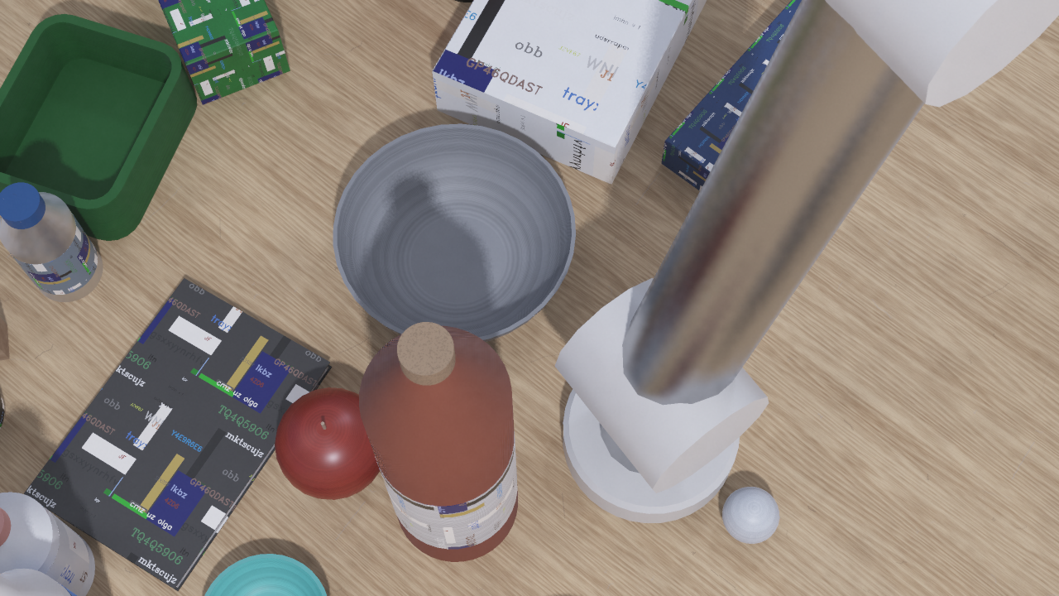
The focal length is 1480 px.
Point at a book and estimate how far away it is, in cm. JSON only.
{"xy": [178, 433], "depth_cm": 107.2}
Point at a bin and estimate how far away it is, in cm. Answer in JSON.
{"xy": [93, 120], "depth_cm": 118.1}
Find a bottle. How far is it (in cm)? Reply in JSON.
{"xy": [443, 439], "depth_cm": 81.5}
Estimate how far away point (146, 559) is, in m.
1.037
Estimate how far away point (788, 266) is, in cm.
78.4
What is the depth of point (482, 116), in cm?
115.7
